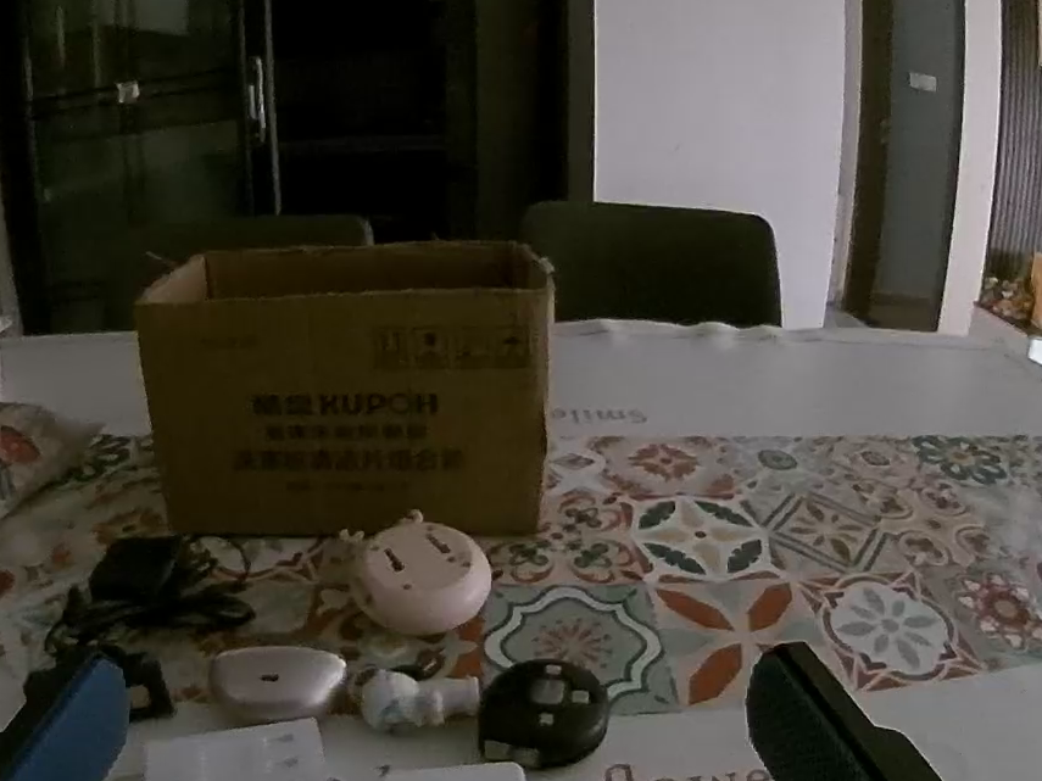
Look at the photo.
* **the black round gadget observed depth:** 285 mm.
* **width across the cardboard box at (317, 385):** 223 mm.
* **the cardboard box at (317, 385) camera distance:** 401 mm.
